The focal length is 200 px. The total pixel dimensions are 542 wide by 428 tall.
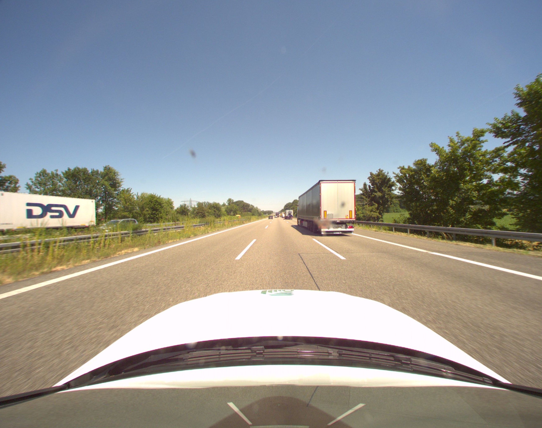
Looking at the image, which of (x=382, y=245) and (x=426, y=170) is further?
(x=426, y=170)

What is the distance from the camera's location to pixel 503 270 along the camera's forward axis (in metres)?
5.44

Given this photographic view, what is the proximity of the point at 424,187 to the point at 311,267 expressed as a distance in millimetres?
18467

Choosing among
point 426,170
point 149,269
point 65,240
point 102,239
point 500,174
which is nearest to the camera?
point 149,269

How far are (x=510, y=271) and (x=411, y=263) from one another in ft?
7.13

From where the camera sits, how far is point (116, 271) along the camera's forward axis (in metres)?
5.71

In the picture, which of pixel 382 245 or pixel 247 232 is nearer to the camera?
pixel 382 245

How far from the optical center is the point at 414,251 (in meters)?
8.52

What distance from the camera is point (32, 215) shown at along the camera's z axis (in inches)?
646

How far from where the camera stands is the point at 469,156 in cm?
1486

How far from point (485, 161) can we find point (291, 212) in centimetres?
6100

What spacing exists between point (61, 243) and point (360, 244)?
483 inches

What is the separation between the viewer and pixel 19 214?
51.9 ft

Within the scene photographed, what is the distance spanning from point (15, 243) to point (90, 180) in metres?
34.0

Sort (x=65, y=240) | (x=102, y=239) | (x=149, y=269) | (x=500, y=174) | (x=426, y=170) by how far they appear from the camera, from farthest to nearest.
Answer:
1. (x=426, y=170)
2. (x=500, y=174)
3. (x=102, y=239)
4. (x=65, y=240)
5. (x=149, y=269)

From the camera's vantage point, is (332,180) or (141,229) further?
(332,180)

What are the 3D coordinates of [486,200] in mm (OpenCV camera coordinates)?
(15033, -872, 14393)

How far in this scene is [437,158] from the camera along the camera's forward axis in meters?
16.9

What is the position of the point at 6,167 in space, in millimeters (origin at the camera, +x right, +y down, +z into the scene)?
(-28531, -4773, 21582)

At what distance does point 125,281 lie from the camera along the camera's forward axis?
4897 mm

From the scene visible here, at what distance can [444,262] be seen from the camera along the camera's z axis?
21.2 ft

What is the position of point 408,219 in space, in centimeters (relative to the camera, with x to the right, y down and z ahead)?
(1375, 65, 2092)

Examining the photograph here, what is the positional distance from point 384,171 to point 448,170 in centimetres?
1722
